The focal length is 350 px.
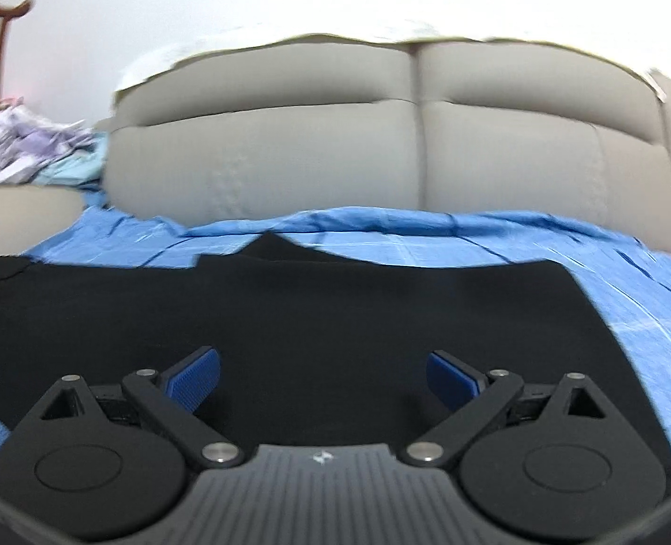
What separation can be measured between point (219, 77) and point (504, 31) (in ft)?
1.89

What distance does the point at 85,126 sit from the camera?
2.629ft

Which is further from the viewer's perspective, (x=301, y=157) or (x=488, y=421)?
(x=301, y=157)

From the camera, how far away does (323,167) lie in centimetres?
56.2

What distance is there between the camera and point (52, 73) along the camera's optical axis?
2.516 feet

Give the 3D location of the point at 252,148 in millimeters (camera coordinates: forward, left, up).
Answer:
(571, 142, 215)

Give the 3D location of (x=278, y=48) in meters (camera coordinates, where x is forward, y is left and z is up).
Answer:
(0.569, 0.106, 0.426)

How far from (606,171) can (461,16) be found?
41.5cm

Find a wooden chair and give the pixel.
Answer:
[0,57]

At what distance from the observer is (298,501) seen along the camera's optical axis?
0.04 metres

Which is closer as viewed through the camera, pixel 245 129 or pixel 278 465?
pixel 278 465

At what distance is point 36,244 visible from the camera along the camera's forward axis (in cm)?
44.1

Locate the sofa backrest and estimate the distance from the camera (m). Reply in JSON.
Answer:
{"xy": [375, 155], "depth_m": 0.560}

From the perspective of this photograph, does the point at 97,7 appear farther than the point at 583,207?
Yes

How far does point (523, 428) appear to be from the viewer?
0.194 ft

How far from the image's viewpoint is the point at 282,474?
0.05 metres

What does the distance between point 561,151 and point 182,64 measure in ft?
2.49

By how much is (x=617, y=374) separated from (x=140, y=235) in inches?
26.20

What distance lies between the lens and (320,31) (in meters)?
0.56

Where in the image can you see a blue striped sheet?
[634, 267]
